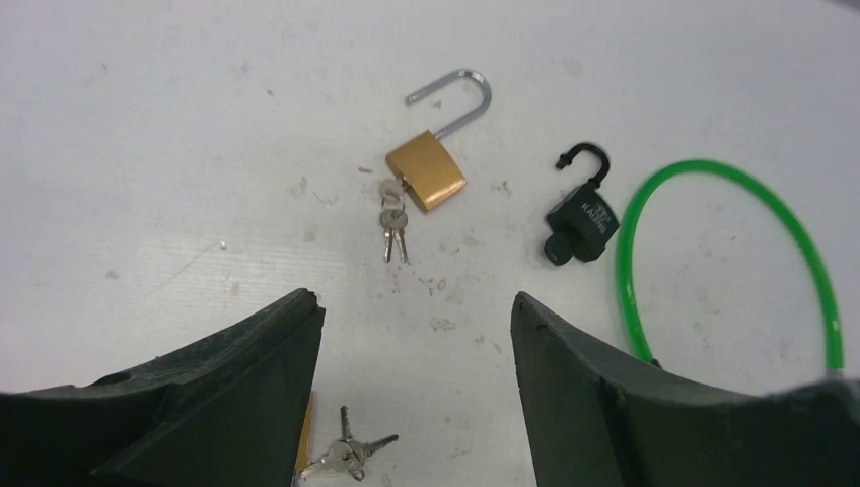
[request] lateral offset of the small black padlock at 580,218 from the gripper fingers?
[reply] Right 13.5 centimeters.
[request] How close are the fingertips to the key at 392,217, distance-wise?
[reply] 21.4 centimeters.
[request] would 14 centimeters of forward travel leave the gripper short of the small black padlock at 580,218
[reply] Yep.
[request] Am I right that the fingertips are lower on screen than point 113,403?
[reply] Nope.
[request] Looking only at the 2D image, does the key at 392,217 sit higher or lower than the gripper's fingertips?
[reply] Higher.
